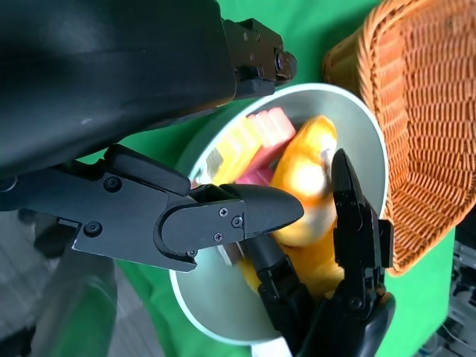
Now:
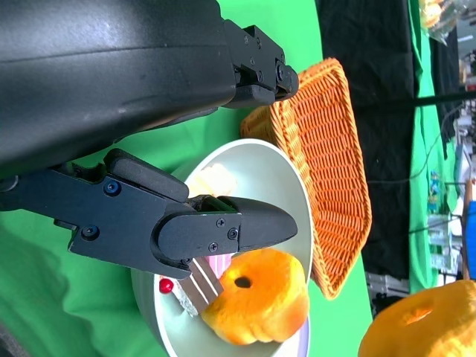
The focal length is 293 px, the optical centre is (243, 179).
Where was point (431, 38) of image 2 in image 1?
out of view
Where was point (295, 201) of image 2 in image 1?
[371, 163]
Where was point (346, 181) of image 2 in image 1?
[457, 141]
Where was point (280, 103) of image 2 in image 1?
[374, 33]
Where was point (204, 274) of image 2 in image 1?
hidden
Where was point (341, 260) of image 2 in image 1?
[421, 235]
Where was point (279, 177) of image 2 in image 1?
[355, 131]
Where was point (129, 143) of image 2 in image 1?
hidden
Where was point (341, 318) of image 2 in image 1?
[408, 288]
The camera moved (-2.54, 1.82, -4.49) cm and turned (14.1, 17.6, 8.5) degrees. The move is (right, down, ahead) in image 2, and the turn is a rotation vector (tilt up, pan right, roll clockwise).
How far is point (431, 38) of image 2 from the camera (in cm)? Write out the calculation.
In image 1: out of view, so can't triangulate
Estimated depth ≈ 84.5 cm
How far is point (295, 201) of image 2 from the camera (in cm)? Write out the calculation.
In image 1: (371, 163)
Lens distortion: small
Without the rotation = (371, 163) rotated by (-14.1, -17.6, -8.5) degrees = (276, 223)
Disparity in y = 223 - 201 = 22 px
Pixels from centre = 223 - 179 = 44 px
Depth = (focal length · move down - pixels from centre · move ahead) / disparity = (293 · 1.82 - 44 · (-4.49)) / 22 = (533.26 - (-197.56)) / 22 = 730.82 / 22 = 33.2 cm
